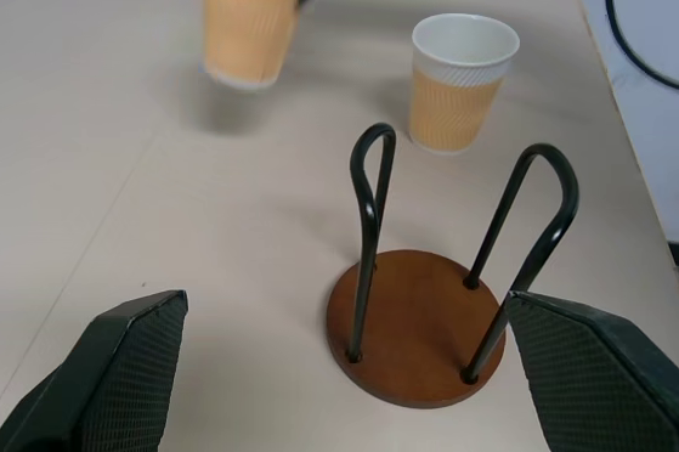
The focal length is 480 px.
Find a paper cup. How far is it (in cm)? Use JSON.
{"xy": [463, 51], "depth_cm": 36.0}
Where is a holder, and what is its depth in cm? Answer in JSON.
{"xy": [409, 312], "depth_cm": 28.4}
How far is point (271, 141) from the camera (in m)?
0.393
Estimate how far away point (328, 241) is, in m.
0.328
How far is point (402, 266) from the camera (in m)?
0.304
